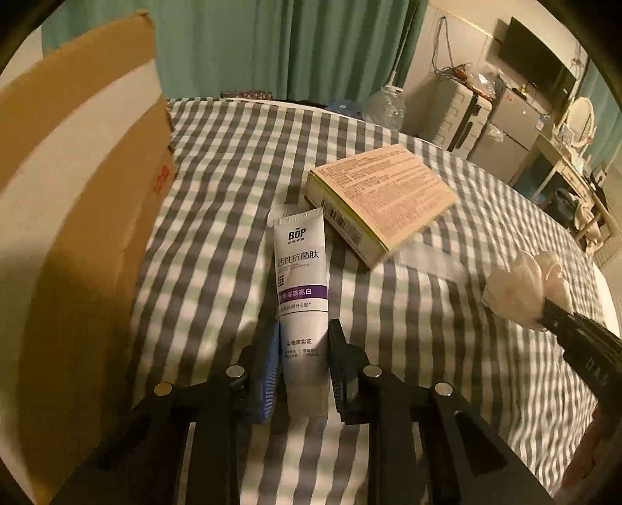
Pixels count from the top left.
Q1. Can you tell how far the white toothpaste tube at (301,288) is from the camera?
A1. Depth: 115 millimeters.

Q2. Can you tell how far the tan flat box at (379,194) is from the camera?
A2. Depth: 128 millimeters.

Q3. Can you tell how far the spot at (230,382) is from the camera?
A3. Depth: 70 millimeters.

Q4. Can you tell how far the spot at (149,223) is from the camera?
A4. Depth: 130 millimeters.

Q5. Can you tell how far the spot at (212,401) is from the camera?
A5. Depth: 60 millimeters.

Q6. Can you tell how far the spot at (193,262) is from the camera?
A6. Depth: 129 millimeters.

